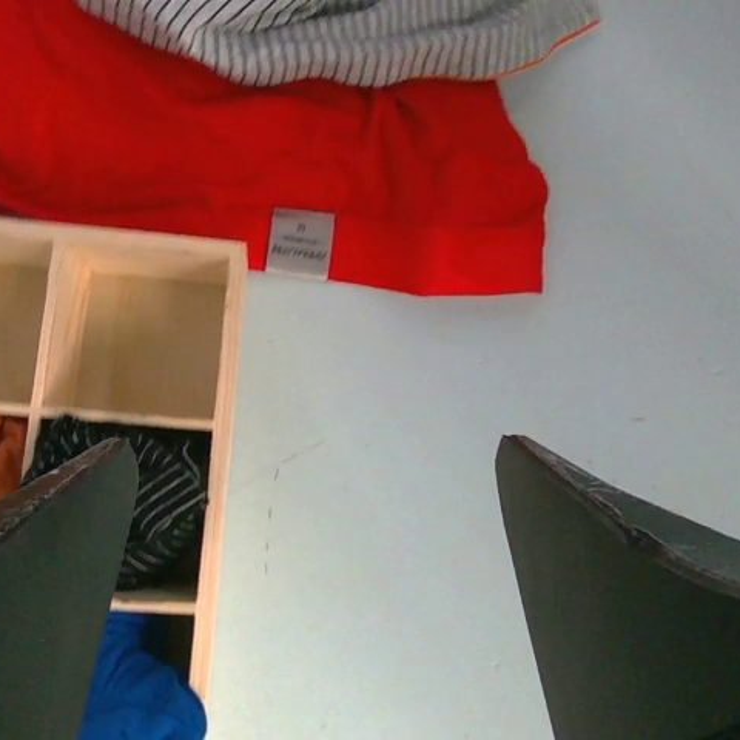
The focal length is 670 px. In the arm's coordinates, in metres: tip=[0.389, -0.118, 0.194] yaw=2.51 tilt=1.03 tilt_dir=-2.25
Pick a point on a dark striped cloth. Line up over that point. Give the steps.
Dark striped cloth: pixel (164, 540)
Where the gripper would land: (289, 468)
Gap right in the image ≈ -0.053 m
Gap up in the image ≈ -0.030 m
Image right, in the arm's axes = (cos(yaw), sin(yaw)) = (cos(2.51), sin(2.51)) = (-0.807, 0.590)
Image up, in the arm's axes = (-sin(yaw), cos(yaw)) = (-0.590, -0.807)
Move = gap right · image right + gap up · image up = -0.053 · (-0.807, 0.590) + (-0.030) · (-0.590, -0.807) = (0.060, -0.007) m
Target = tip + move = (0.389, -0.118) + (0.060, -0.007) = (0.449, -0.125) m
Length of the move = √(0.060² + (-0.007)²) = 0.060 m
Lined up before moving (within 0.02 m)? 0.060 ≥ 0.02, so no
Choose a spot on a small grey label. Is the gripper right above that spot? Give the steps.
Small grey label: pixel (299, 250)
Where the gripper would land: (289, 468)
Gap right in the image ≈ 0.005 m
Gap up in the image ≈ 0.110 m
Image right, in the arm's axes = (cos(yaw), sin(yaw)) = (cos(2.51), sin(2.51)) = (-0.807, 0.590)
Image up, in the arm's axes = (-sin(yaw), cos(yaw)) = (-0.590, -0.807)
Move = gap right · image right + gap up · image up = 0.005 · (-0.807, 0.590) + 0.110 · (-0.590, -0.807) = (-0.069, -0.086) m
Target = tip + move = (0.389, -0.118) + (-0.069, -0.086) = (0.320, -0.204) m
Length of the move = √((-0.069)² + (-0.086)²) = 0.110 m
Lined up (within 0.02 m)? 0.110 ≥ 0.02, so no
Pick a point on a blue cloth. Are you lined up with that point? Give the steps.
Blue cloth: pixel (145, 708)
Where the gripper would land: (289, 468)
Gap right in the image ≈ -0.056 m
Gap up in the image ≈ -0.091 m
Image right, in the arm's axes = (cos(yaw), sin(yaw)) = (cos(2.51), sin(2.51)) = (-0.807, 0.590)
Image up, in the arm's axes = (-sin(yaw), cos(yaw)) = (-0.590, -0.807)
Move = gap right · image right + gap up · image up = -0.056 · (-0.807, 0.590) + (-0.091) · (-0.590, -0.807) = (0.099, 0.040) m
Target = tip + move = (0.389, -0.118) + (0.099, 0.040) = (0.488, -0.078) m
Length of the move = √(0.099² + 0.040²) = 0.107 m
Lined up (within 0.02 m)? 0.107 ≥ 0.02, so no
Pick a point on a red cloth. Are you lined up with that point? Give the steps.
Red cloth: pixel (82, 130)
Where the gripper would land: (289, 468)
Gap right in the image ≈ -0.105 m
Gap up in the image ≈ 0.169 m
Image right, in the arm's axes = (cos(yaw), sin(yaw)) = (cos(2.51), sin(2.51)) = (-0.807, 0.590)
Image up, in the arm's axes = (-sin(yaw), cos(yaw)) = (-0.590, -0.807)
Move = gap right · image right + gap up · image up = -0.105 · (-0.807, 0.590) + 0.169 · (-0.590, -0.807) = (-0.015, -0.198) m
Target = tip + move = (0.389, -0.118) + (-0.015, -0.198) = (0.374, -0.316) m
Length of the move = √((-0.015)² + (-0.198)²) = 0.199 m
Lined up (within 0.02 m)? 0.199 ≥ 0.02, so no
